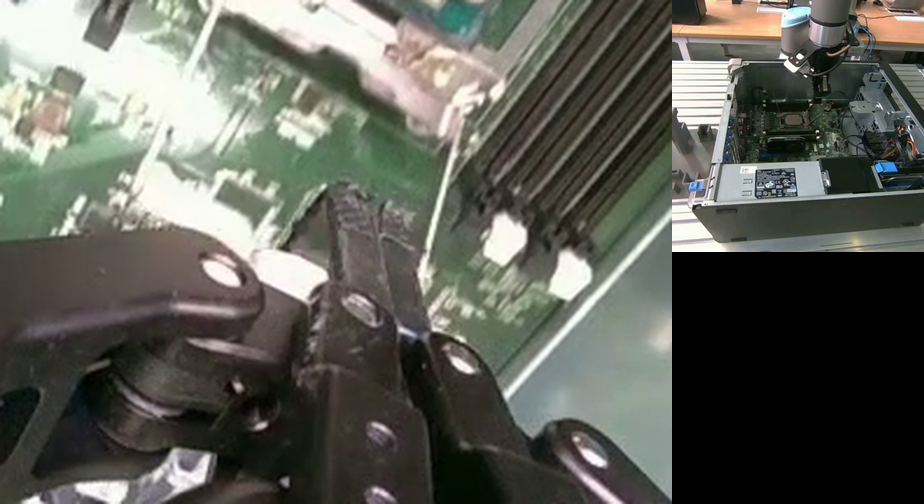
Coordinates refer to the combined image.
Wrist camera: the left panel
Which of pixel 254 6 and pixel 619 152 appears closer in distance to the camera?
pixel 254 6

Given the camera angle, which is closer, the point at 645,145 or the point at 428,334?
the point at 428,334

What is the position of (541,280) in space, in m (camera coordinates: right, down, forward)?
(0.051, 0.007, 0.232)

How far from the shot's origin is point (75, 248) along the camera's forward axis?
102mm

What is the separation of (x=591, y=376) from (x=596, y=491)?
0.411 ft

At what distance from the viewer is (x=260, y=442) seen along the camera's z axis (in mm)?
101

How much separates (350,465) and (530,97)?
0.153 metres

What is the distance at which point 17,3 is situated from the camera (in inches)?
7.92

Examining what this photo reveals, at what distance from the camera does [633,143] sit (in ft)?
0.750

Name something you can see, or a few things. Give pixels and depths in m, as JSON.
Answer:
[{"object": "cpu cover", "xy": [363, 15], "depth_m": 0.205}]

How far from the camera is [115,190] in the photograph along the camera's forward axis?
0.228 m

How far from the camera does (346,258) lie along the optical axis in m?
0.142

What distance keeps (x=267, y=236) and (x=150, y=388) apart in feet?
0.436

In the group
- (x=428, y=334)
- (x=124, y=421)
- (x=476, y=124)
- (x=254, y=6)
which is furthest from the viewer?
(x=476, y=124)

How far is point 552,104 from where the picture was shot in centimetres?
22.2

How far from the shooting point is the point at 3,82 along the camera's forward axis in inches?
8.38

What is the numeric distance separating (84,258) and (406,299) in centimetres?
5.6

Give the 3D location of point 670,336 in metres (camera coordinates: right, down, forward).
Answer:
(0.076, 0.020, 0.214)
